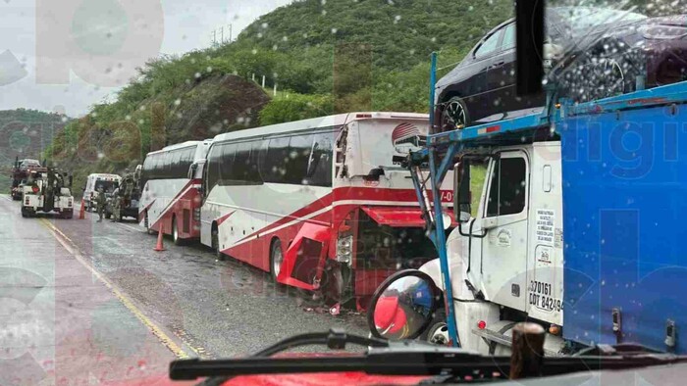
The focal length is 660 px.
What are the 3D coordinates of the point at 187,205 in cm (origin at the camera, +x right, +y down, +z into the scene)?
(-468, 37, 1977)

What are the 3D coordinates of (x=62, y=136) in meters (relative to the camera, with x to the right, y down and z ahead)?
(-19.61, -3.93, 45.81)

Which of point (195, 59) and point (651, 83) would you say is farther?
point (195, 59)

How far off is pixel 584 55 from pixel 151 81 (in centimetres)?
4064

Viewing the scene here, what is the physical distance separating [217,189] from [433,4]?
1390cm

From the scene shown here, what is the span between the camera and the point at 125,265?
46.8ft

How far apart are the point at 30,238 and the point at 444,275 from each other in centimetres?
1717

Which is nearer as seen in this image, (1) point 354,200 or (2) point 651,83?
(2) point 651,83

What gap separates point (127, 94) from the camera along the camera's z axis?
43375 mm

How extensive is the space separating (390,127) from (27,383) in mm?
6314

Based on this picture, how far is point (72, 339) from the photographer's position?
7301mm

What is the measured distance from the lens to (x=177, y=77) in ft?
143

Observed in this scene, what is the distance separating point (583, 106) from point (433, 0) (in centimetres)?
2354

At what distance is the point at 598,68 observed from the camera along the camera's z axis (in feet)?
15.8

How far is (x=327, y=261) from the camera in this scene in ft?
33.8

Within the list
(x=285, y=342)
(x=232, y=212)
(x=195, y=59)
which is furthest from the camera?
(x=195, y=59)

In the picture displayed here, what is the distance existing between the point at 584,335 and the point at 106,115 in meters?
44.7

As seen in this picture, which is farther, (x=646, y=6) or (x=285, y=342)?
(x=646, y=6)

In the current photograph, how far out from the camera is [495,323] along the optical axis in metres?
5.48

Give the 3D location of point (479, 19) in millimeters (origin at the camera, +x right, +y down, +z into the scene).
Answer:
(3191, -4089, 15422)

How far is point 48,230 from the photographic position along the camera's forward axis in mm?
22688

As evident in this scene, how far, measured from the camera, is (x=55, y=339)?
7246mm

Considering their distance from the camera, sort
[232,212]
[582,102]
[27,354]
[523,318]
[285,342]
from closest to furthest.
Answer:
[285,342] → [582,102] → [523,318] → [27,354] → [232,212]
